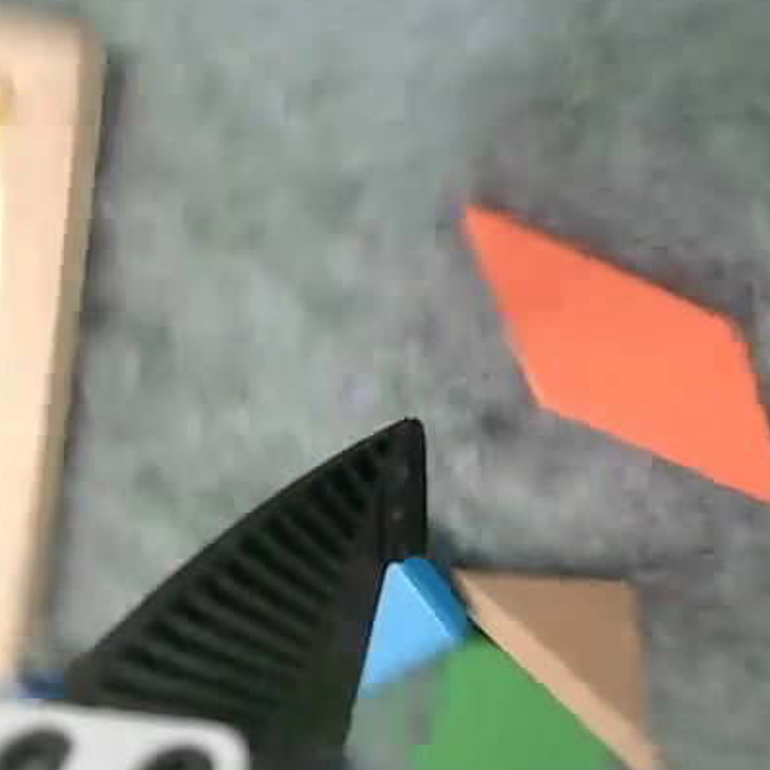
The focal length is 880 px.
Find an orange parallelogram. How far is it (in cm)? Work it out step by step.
Position in the image: (631, 355)
Opposite edges: (596, 429), (660, 284)
Apparent size = sqrt((660 - 596)^2 + (429 - 284)^2) = 158 px
Real size ≈ 2.8 cm
Distance from the camera = focal length * real size / apparent size = 880 * 2.8 / 158 = 15.6 cm
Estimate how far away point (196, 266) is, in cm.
15.2
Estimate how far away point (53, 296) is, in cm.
14.5
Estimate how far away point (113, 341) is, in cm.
15.6
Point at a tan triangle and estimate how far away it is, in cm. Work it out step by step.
Position in the image: (573, 641)
Opposite edges: (544, 683), (633, 590)
Apparent size = sqrt((633 - 544)^2 + (683 - 590)^2) = 129 px
Real size ≈ 2.5 cm
Distance from the camera = focal length * real size / apparent size = 880 * 2.5 / 129 = 17.1 cm
